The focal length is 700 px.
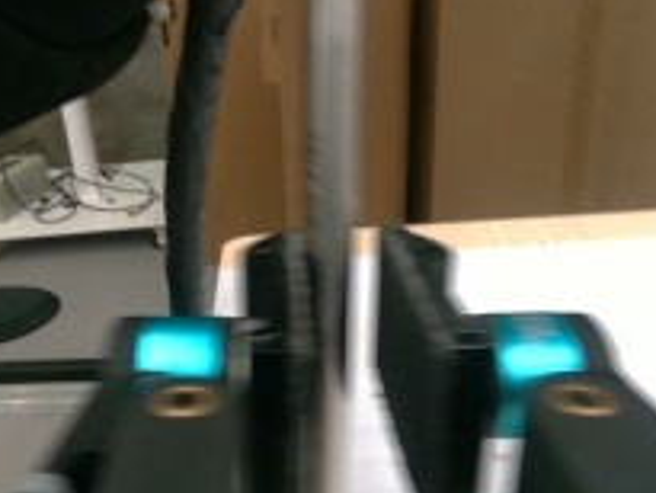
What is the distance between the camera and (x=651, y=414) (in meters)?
0.070

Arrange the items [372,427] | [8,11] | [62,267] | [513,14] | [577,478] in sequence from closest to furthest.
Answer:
[577,478]
[8,11]
[372,427]
[513,14]
[62,267]

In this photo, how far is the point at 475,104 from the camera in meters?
1.787

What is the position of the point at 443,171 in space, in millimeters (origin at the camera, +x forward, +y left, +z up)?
(1839, -293, 194)

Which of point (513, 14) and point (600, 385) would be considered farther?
point (513, 14)

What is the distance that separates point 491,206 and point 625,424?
6.205 ft

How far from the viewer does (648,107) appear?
1.894 meters

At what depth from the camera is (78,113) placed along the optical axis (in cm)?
220.6

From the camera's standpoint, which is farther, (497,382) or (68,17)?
(68,17)

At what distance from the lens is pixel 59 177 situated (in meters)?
2.411

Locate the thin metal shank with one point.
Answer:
[328,203]

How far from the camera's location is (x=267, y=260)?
0.346 feet

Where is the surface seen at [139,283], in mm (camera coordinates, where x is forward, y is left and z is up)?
(1879, 521, -102)

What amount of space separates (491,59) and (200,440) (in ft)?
5.909

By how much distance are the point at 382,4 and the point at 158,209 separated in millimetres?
984

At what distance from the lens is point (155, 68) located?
2.706 meters

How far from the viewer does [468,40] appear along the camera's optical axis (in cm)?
172.4

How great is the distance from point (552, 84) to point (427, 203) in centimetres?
42.5
